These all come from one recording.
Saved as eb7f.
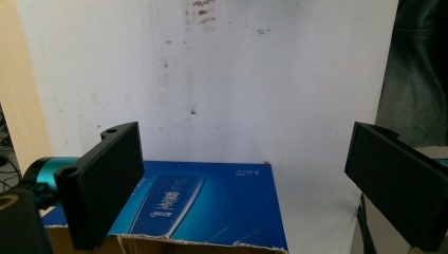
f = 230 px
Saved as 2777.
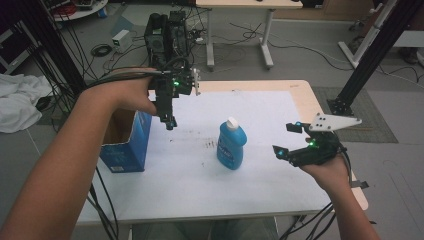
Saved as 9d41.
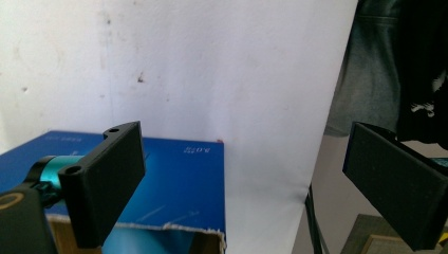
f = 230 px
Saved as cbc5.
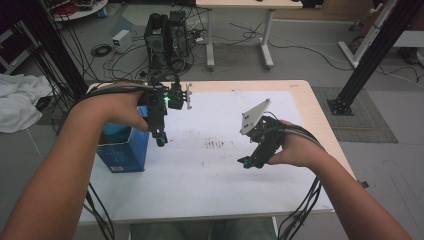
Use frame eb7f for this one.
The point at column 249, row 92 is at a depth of 327 mm.
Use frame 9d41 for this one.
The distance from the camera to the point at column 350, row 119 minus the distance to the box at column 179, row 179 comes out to 201 mm.
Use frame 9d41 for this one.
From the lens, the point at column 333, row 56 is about 293 mm away.
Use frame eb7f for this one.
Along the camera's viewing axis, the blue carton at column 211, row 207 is 254 mm out.
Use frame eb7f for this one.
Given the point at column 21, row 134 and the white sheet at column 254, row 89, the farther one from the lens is the point at column 21, row 134.
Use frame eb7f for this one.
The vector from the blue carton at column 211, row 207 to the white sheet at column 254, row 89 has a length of 169 mm.
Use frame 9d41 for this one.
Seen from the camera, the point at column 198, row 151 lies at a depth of 302 mm.
